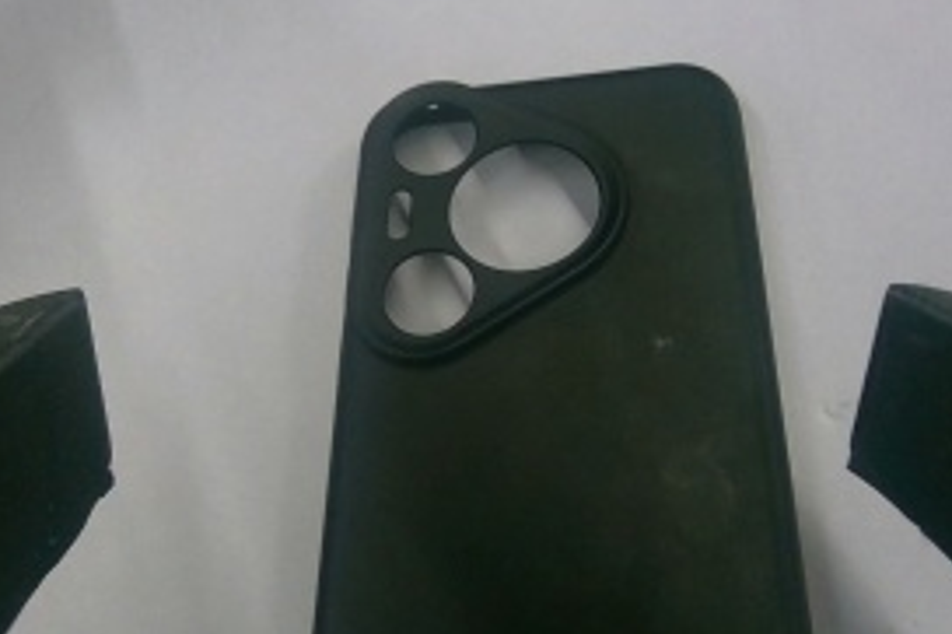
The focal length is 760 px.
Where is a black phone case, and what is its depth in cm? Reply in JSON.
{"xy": [565, 607], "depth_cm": 11.7}
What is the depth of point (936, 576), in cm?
11.7
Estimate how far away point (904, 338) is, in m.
0.081
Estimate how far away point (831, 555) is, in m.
0.121
